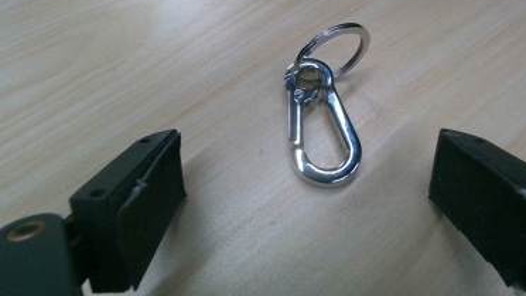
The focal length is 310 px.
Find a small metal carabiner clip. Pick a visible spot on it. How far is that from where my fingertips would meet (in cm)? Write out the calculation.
Where the fingertips would meet: pixel (303, 146), depth ≈ 11.4 cm
Small metal carabiner clip: pixel (303, 92), depth ≈ 11.6 cm
Forward = object depth - fingertip depth = 11.6 - 11.4 = 0.2 cm
Right of the fingertips ≈ 0.0 cm
Down from the fingertips ≈ -2.0 cm
Total distance = √(forward² + right² + down²) = √(0.2² + 0.0² + (-2.0)²) = 2.0 cm
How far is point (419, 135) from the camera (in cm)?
11.3
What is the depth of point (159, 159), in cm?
7.5
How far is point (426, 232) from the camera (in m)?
0.10
